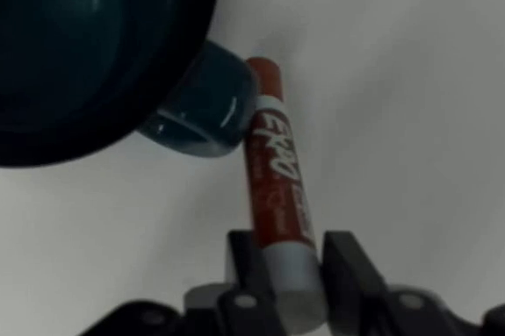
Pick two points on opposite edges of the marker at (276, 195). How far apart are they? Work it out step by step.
Real size ≈ 1.6 cm
Edges: (250, 201), (304, 190)
Apparent size = √((304 − 250)² + (201 − 190)²) = 55 px
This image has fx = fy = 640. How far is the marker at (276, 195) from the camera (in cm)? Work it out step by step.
Depth = focal length × real size ÷ apparent size = 640 × 1.6 ÷ 55 = 18.6 cm
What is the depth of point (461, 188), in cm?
30.3
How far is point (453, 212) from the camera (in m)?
0.303
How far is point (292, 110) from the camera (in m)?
0.278
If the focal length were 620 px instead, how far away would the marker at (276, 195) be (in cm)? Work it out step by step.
Depth = focal length × real size ÷ apparent size = 620 × 1.6 ÷ 55 = 18.0 cm
